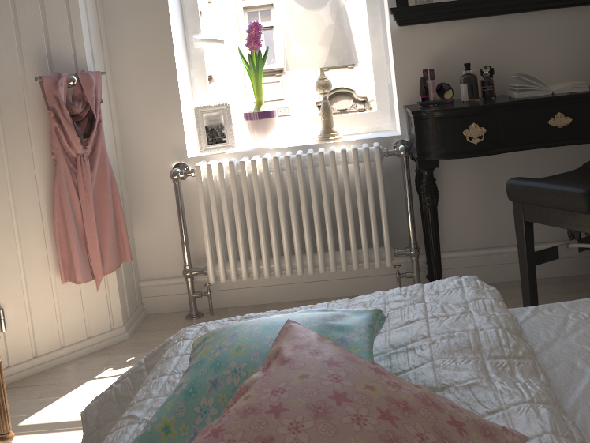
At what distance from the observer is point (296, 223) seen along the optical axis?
9.73 feet

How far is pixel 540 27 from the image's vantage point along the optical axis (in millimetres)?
2870

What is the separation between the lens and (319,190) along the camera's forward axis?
10.1 ft

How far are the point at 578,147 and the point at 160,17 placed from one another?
1.90 meters

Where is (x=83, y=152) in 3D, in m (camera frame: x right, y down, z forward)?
(-0.83, -0.27, 2.72)

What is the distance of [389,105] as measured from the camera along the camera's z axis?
323 cm

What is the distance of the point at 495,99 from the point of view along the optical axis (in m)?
2.75

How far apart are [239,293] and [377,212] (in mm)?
722

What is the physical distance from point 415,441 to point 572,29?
2555 millimetres

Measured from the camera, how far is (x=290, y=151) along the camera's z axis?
121 inches

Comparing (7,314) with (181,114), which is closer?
(7,314)

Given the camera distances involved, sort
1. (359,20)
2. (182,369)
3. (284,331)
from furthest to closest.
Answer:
(359,20), (182,369), (284,331)

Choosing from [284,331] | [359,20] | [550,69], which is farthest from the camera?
[359,20]

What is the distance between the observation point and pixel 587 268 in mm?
3076

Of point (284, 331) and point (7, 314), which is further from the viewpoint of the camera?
point (7, 314)

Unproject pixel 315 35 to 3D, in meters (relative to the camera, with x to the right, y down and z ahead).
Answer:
(0.08, -0.78, 2.88)

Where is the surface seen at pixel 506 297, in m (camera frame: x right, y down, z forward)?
(0.88, 0.31, 2.93)

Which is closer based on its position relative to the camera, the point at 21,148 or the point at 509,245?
the point at 21,148

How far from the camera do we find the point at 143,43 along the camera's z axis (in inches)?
118

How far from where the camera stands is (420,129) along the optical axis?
8.74 ft

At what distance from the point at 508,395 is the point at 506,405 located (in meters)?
0.02

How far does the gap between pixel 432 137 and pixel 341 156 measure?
0.42 meters

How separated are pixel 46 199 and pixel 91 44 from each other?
0.66 metres
